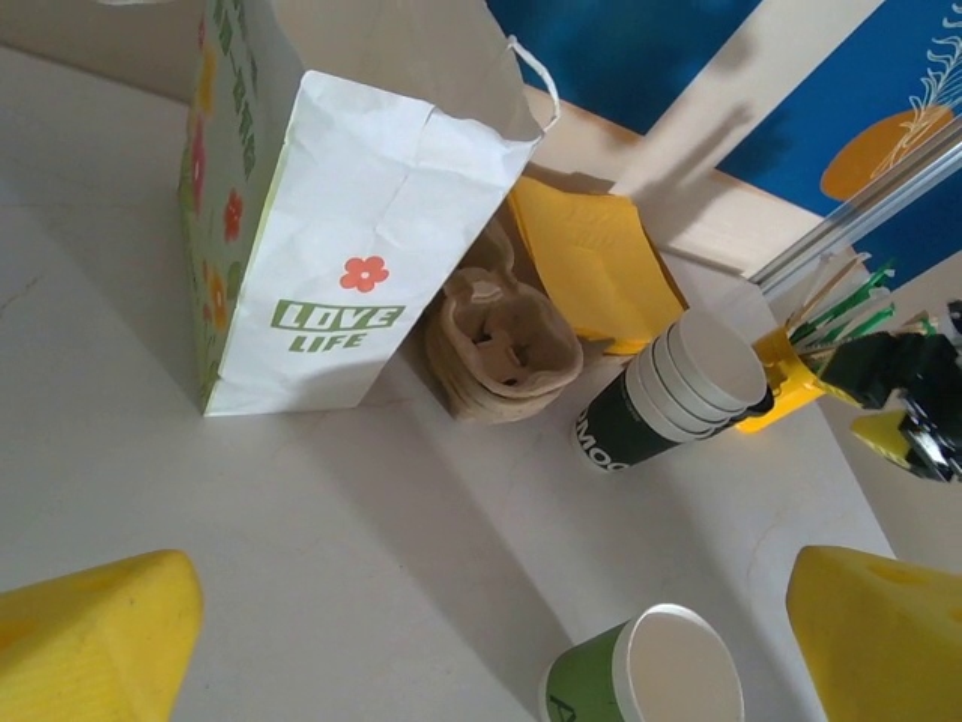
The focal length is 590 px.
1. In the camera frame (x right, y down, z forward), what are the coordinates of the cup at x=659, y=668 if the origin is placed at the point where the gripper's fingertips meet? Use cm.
[10.7, 15.4, 26.5]
